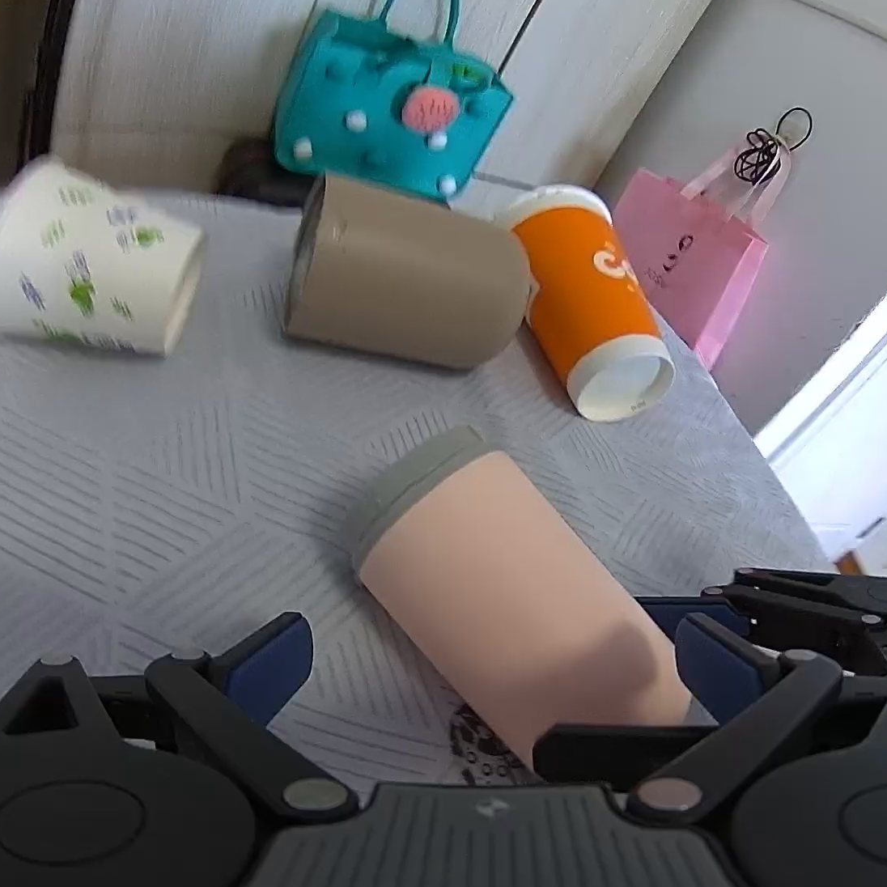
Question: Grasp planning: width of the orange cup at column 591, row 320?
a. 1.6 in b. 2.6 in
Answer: b. 2.6 in

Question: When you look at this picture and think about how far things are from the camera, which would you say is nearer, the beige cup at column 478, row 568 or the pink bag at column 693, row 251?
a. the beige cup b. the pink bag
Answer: a. the beige cup

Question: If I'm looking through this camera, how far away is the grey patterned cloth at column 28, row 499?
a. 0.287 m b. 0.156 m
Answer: b. 0.156 m

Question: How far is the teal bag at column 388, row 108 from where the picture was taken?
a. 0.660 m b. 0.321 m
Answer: a. 0.660 m

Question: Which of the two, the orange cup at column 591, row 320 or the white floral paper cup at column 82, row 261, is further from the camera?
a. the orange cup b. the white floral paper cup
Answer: a. the orange cup

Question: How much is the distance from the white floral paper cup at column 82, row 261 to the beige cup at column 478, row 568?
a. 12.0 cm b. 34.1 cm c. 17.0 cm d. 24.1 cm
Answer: c. 17.0 cm

